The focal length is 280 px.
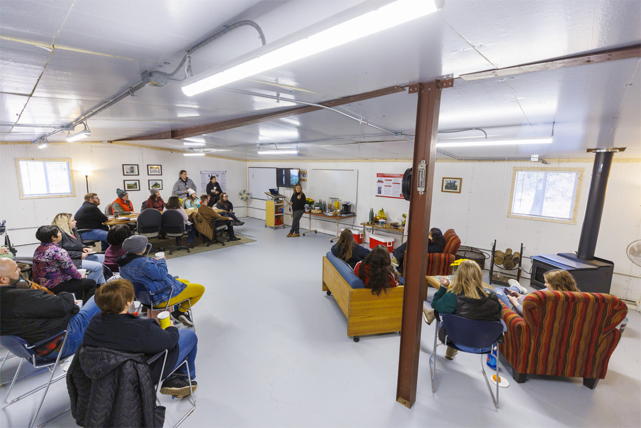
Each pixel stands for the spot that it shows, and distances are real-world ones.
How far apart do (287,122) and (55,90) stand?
8.19ft

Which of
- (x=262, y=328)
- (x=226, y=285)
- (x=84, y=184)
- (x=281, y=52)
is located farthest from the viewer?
(x=84, y=184)

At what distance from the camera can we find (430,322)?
121 inches

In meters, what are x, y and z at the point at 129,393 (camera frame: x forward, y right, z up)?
(1.62, -1.11, -1.04)

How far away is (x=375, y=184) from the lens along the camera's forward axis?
24.9ft

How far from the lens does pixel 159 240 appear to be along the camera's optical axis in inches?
292

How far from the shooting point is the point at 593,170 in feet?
13.9

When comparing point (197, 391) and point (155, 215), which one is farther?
point (155, 215)

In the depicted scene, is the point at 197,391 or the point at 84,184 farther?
the point at 84,184

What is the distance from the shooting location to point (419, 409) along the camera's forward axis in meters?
2.38

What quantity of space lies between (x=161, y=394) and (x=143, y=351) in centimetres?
95

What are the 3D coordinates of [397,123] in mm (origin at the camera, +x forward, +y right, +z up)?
(3680, 1015, 1188)

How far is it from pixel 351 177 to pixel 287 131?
347 centimetres

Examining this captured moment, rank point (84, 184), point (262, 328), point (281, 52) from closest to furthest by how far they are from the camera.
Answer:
1. point (281, 52)
2. point (262, 328)
3. point (84, 184)

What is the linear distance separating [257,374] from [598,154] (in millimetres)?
5567

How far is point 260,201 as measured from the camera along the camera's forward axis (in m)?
10.5

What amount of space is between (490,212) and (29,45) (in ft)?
22.4

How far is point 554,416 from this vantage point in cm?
235

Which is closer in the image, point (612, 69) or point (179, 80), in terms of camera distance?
point (612, 69)

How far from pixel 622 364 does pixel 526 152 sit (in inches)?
124

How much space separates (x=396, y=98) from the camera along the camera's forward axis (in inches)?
103

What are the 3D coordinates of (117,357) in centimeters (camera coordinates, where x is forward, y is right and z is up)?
(161, -117, -83)

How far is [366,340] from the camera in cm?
332
